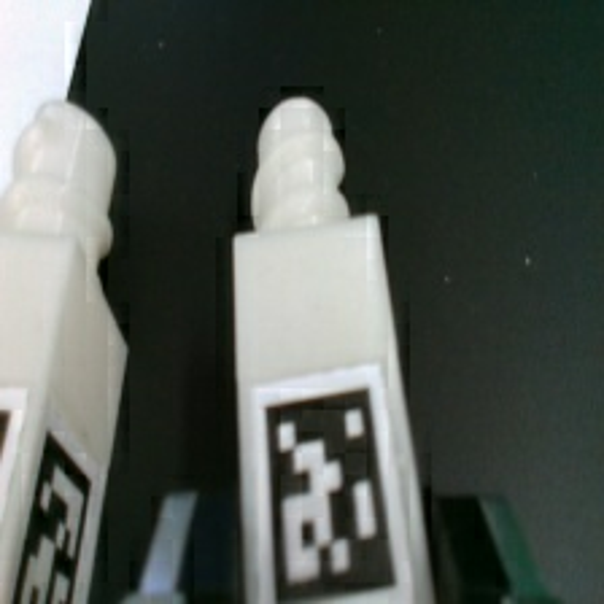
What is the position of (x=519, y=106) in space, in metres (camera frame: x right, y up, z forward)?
(0.069, 0.035, 0.139)

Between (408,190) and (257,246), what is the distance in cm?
6.5

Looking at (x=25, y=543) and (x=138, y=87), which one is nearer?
(x=25, y=543)

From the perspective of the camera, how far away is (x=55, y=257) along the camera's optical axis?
0.274 ft

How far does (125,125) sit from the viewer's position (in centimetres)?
13.3

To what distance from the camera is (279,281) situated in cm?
7.6

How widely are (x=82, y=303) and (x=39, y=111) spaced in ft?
0.12

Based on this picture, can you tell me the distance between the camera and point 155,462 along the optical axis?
0.10 meters

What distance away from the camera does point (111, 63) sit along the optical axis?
14.0cm

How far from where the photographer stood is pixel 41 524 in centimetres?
7.5

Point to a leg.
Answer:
[319, 324]

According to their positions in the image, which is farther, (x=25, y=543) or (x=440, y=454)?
(x=440, y=454)

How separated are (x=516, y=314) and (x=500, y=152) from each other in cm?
3.2

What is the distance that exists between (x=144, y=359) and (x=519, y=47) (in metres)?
0.13

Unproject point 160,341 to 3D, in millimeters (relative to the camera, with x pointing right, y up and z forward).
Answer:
(-38, -7, 112)

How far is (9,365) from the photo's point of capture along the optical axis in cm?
7.6

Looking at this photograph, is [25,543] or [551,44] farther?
[551,44]

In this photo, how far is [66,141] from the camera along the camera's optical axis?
0.336 feet
